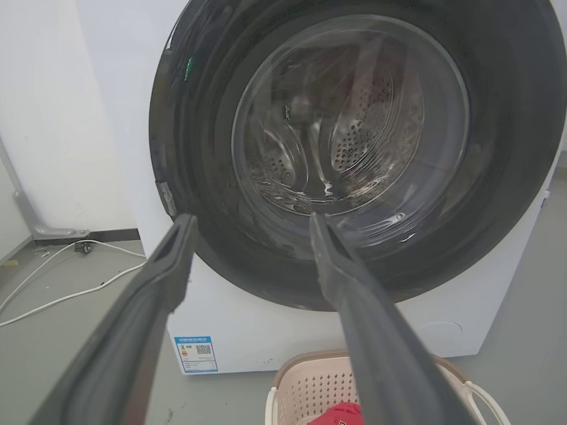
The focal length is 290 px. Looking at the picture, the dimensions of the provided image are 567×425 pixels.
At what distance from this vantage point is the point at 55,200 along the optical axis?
1.006 m

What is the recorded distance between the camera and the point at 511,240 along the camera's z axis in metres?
0.482

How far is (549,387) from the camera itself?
0.588 metres

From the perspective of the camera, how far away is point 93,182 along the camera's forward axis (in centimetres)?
97.9

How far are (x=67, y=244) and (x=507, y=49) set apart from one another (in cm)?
137.2

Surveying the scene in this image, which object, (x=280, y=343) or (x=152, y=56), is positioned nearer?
(x=152, y=56)

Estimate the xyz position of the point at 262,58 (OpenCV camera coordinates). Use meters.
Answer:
(-0.024, -0.177, 0.327)

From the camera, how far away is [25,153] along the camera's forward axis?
2.978 feet

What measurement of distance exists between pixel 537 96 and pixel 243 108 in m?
0.337

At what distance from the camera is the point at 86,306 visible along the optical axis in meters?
0.818

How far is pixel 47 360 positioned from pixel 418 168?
3.010 feet

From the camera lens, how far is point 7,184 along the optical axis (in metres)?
0.921

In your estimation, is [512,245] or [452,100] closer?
[452,100]

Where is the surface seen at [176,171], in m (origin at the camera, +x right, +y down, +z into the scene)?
(-0.131, -0.050, 0.345)

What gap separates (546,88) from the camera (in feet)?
1.080

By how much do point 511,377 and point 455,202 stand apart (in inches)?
18.04

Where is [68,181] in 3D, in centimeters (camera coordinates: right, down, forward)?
(-77.1, -11.0, 97.2)

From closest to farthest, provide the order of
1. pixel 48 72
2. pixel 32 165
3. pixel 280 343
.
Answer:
pixel 280 343, pixel 48 72, pixel 32 165

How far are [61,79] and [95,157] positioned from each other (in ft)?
0.834

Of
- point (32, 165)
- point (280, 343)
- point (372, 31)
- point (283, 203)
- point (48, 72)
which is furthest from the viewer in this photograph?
point (32, 165)

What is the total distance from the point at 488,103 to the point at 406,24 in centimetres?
13.5

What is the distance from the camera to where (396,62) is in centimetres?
37.9

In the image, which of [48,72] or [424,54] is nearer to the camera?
[424,54]
